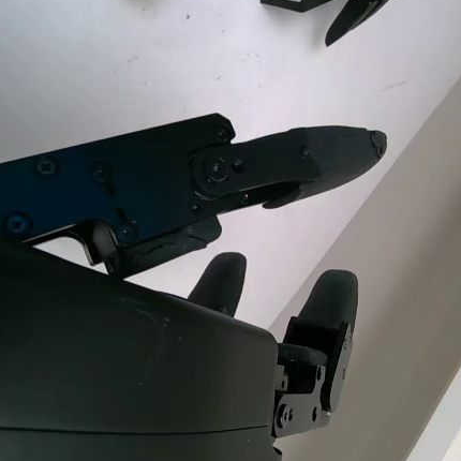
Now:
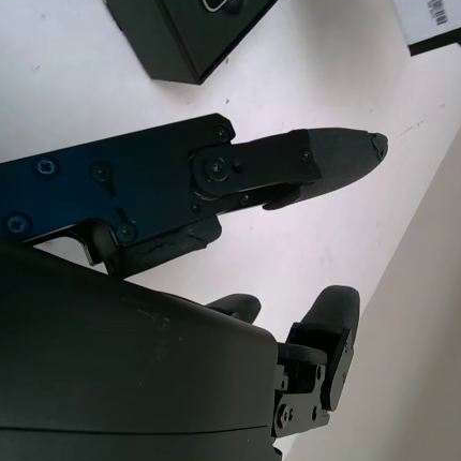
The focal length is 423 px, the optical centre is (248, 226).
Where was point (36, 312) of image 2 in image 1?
on the gripper
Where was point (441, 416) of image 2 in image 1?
[375, 369]
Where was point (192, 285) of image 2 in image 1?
hidden
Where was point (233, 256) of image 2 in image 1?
hidden
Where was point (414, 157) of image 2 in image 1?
[391, 118]
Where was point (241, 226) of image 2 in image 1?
hidden
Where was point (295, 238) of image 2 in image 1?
hidden
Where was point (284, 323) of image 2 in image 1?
hidden
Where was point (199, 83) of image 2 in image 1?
out of view
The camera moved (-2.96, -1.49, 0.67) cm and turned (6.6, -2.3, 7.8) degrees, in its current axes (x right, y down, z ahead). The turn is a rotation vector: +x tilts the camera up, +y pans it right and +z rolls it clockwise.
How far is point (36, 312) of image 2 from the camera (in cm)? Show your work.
Same point in image 1: it moves with the camera, so can't triangulate
Estimated depth ≈ 5.4 cm
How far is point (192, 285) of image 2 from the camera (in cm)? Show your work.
Same point in image 1: hidden, so can't triangulate
Estimated depth ≈ 31.9 cm
